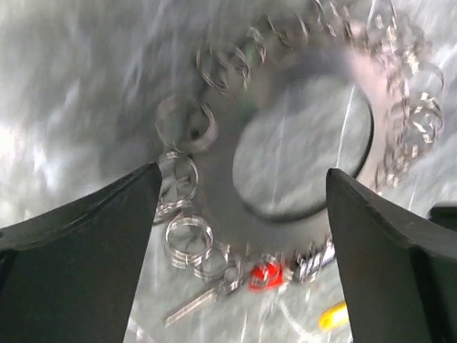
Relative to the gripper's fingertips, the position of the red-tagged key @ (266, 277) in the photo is lower.
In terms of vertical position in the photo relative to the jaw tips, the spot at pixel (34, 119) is further up.
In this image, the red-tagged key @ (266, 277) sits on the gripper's right.
